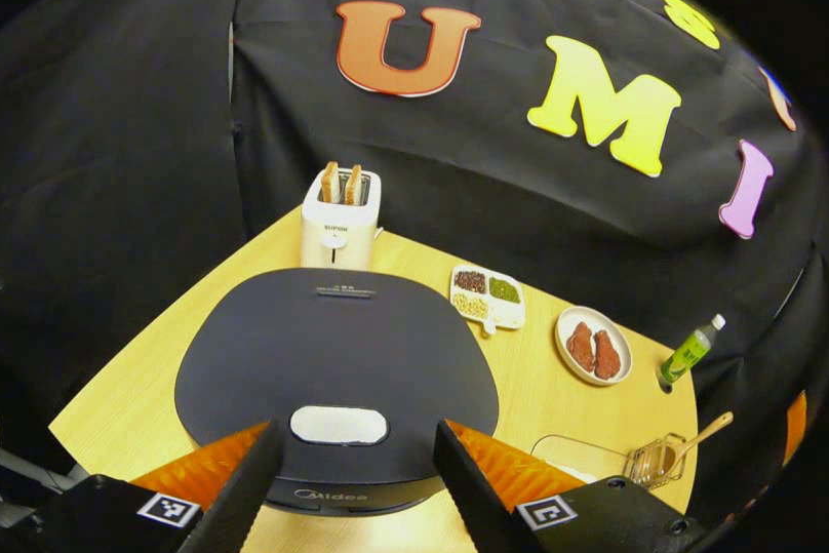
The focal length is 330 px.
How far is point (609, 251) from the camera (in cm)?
63.8
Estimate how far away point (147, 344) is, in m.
0.395
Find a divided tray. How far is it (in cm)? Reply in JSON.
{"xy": [487, 295], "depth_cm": 58.1}
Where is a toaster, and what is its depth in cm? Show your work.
Pixel: (340, 214)
Opposite edges: (302, 215), (377, 219)
Span in pixels = √((377 - 302)² + (219 - 215)²) = 75 px
Real span ≈ 10.6 cm
Distance from the camera = focal length × real span / span in pixels = 330 × 10.6 / 75 = 46.6 cm
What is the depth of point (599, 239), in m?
0.630
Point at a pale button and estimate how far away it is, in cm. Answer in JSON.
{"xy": [339, 425], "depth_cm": 16.8}
